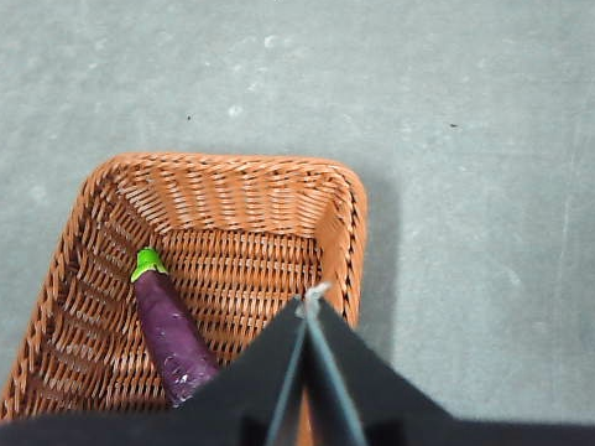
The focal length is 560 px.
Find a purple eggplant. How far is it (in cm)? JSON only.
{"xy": [171, 330], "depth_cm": 33.7}
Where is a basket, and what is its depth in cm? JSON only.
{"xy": [83, 301], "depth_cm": 35.4}
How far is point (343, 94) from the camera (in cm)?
47.2
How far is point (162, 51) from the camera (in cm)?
51.8
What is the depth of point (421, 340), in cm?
36.5
